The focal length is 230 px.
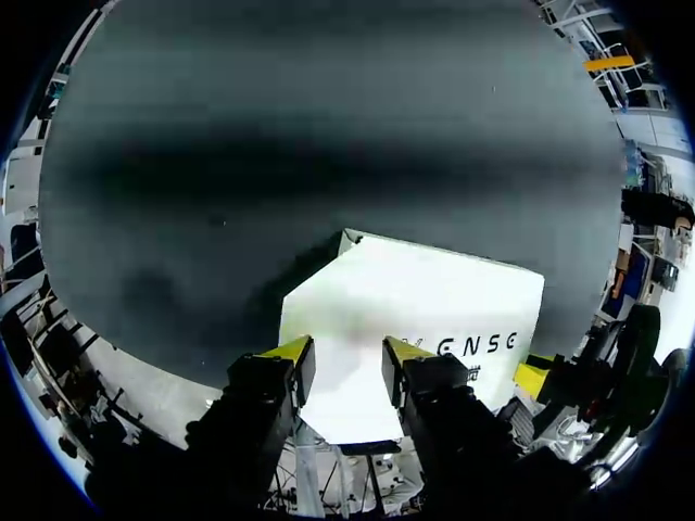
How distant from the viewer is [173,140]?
128 mm

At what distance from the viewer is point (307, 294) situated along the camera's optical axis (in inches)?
4.47

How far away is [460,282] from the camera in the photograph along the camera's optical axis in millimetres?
143

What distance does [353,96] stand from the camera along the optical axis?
14.2cm

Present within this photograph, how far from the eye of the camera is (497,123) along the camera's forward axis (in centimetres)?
16.0

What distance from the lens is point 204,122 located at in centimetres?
13.0

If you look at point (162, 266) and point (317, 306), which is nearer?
point (317, 306)

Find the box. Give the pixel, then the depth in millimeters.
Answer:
[424,305], 132 millimeters

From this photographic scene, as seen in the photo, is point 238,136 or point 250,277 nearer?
point 238,136

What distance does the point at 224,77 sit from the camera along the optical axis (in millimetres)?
122

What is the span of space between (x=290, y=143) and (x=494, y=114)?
0.191 meters

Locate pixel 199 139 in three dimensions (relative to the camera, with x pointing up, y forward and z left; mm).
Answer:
(90, 133, 116)

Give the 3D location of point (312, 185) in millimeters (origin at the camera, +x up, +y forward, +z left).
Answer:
(50, 157, 26)

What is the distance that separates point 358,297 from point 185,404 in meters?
1.909

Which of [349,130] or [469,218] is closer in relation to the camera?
[349,130]

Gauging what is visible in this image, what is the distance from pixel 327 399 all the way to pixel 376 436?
0.060 metres

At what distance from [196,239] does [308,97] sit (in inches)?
5.50

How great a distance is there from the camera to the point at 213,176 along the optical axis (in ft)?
0.471
